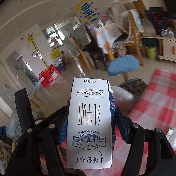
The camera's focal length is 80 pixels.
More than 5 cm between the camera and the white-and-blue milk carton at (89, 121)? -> yes
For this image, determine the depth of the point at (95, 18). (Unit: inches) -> 62.7 in
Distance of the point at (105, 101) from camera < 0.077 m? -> no
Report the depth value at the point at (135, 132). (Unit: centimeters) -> 6.2 cm
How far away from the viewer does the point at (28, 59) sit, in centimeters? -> 237.5 cm
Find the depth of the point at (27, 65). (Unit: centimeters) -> 252.2 cm
